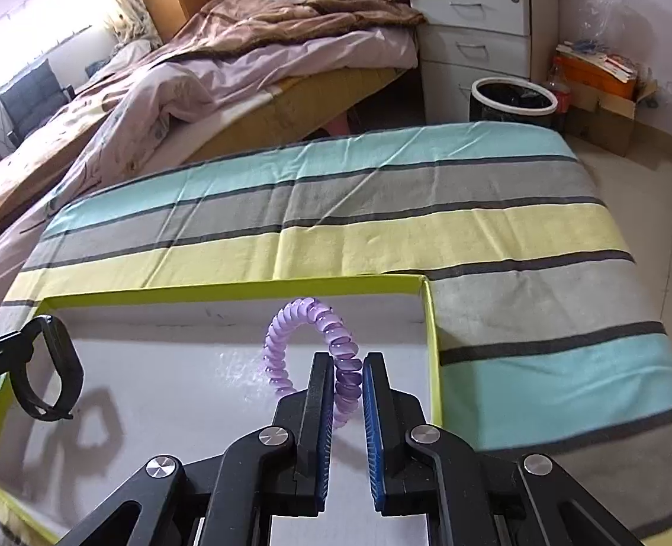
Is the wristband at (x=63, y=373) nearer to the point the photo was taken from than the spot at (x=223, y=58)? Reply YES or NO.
YES
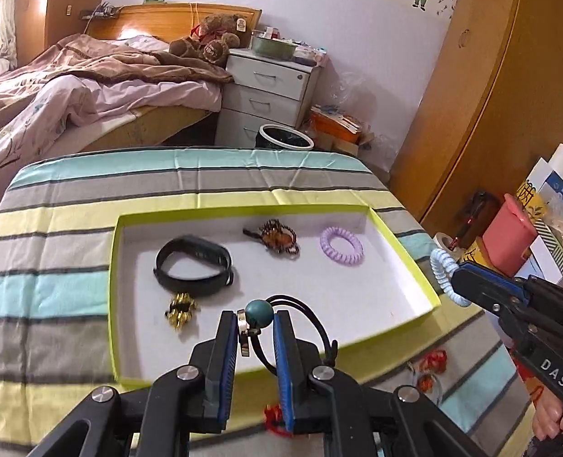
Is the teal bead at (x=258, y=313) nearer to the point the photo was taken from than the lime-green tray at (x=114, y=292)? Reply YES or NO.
YES
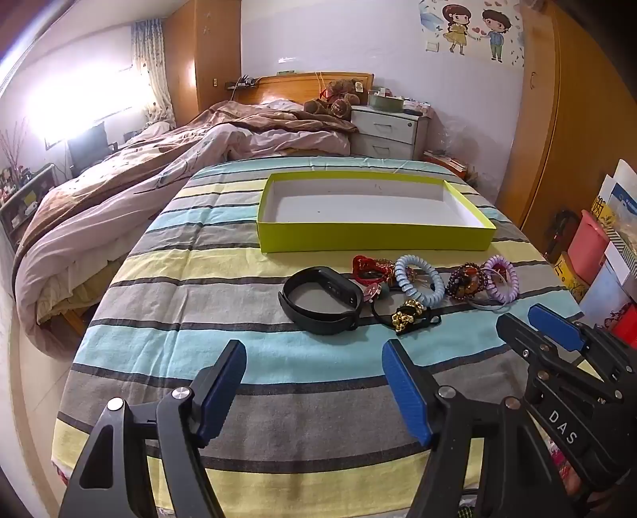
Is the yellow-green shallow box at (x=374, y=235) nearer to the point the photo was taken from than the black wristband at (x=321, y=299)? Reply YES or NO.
NO
